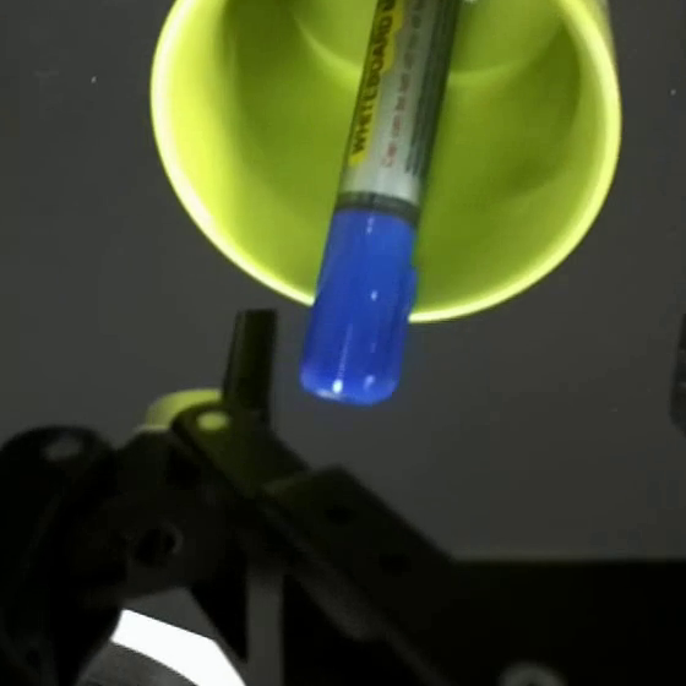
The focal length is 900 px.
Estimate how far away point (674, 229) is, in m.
0.279
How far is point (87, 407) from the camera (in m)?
0.390
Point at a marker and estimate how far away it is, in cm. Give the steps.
Pixel: (374, 172)
Opposite edges: (346, 158), (426, 173)
Size in pixels = √((426 - 346)² + (173 - 158)²) = 81 px
True size ≈ 1.7 cm
Depth = focal length · true size / size in pixels = 900 · 1.7 / 81 = 18.9 cm
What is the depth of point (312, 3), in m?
0.234
